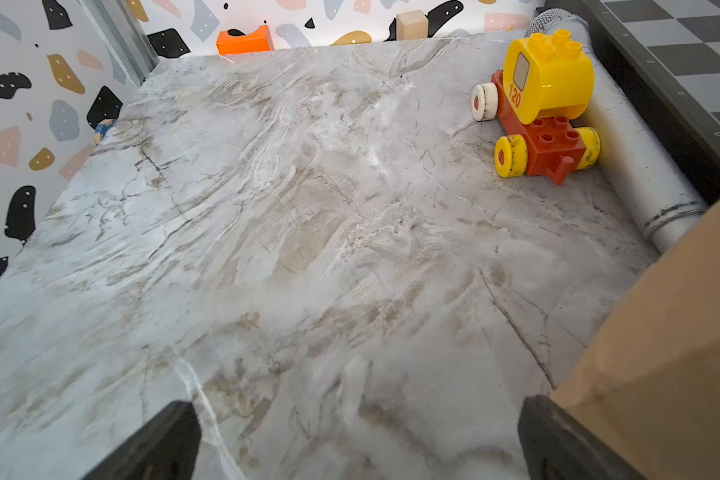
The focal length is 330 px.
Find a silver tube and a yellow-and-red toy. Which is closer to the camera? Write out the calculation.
Silver tube: pixel (663, 203), depth ≈ 17.8 cm
Yellow-and-red toy: pixel (538, 92), depth ≈ 20.3 cm
Depths: 17.8 < 20.3
Closer: silver tube
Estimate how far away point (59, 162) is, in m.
0.33
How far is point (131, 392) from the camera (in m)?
0.17
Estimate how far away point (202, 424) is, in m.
0.16
